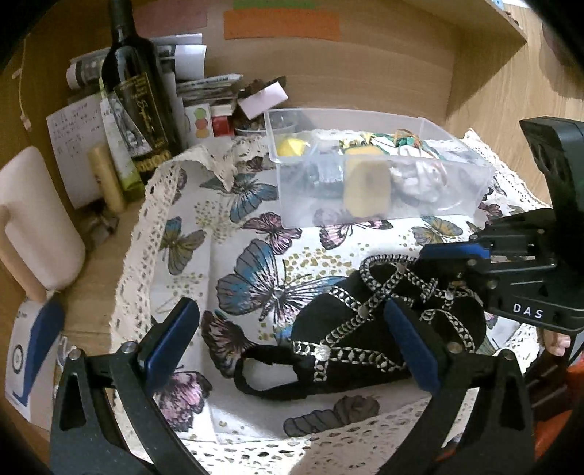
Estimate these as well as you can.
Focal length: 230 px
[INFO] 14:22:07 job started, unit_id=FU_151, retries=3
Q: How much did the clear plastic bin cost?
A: I can't tell its price from the photo.
Q: Does the spot at column 331, row 416 or the butterfly cloth at column 233, row 234 sit farther from the camera?
A: The butterfly cloth at column 233, row 234
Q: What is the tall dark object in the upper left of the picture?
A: It is a dark wine bottle.
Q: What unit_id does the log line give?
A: FU_151
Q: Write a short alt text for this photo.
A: A gripper reaches toward a black strap-like item with chains on a butterfly-patterned cloth, near a clear plastic bin.
